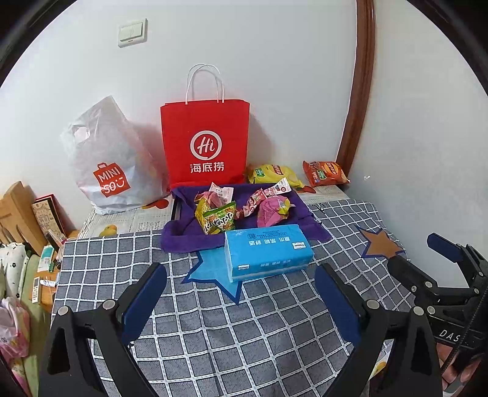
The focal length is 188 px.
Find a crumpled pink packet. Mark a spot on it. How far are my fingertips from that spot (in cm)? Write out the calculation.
Where the fingertips would meet: at (240, 261), depth ~ 13.1 cm
Crumpled pink packet: at (272, 209), depth ~ 42.7 cm
Forward = object depth - fingertip depth = 42.7 - 13.1 = 29.6 cm
Right of the fingertips ~ 7.2 cm
Down from the fingertips ~ -4.1 cm
Total distance = sqrt(forward**2 + right**2 + down**2) = sqrt(29.6**2 + 7.2**2 + (-4.1)**2) = 30.7 cm
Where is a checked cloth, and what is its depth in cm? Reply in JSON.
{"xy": [213, 321], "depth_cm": 26.6}
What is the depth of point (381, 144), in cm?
52.0
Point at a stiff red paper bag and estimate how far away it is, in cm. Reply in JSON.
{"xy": [206, 144], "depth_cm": 47.2}
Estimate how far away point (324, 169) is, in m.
0.67
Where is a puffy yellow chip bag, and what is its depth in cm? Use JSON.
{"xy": [273, 175], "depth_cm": 60.0}
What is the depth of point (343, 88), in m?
0.53
